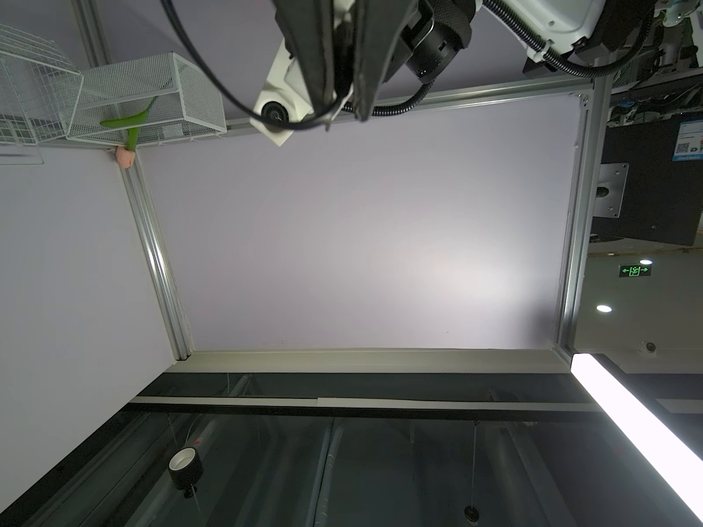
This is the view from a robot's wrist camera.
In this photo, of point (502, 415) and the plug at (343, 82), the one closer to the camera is the plug at (343, 82).
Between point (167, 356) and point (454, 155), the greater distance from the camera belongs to point (167, 356).
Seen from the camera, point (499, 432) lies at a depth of 244 centimetres.
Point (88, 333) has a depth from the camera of 63 centimetres.
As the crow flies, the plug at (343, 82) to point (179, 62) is 60 centimetres.
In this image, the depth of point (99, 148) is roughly 66 centimetres.
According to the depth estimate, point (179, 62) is 52 centimetres from the camera.
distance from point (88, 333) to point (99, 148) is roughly 38 centimetres
